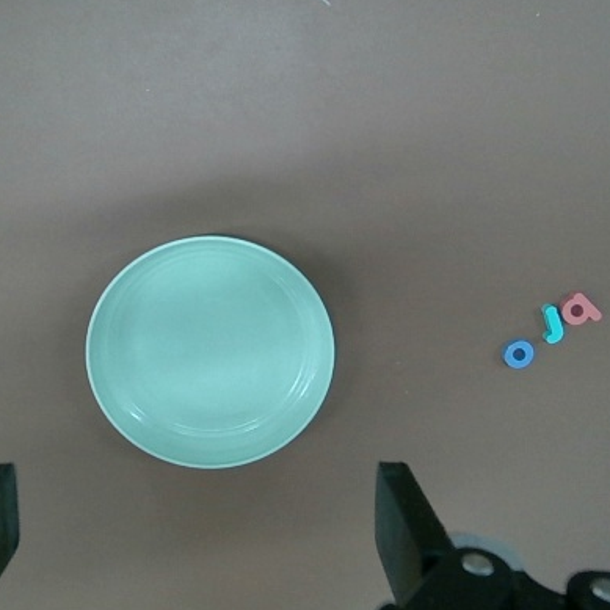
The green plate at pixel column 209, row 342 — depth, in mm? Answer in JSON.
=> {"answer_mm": 507}
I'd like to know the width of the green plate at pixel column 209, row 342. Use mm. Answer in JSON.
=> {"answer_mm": 198}
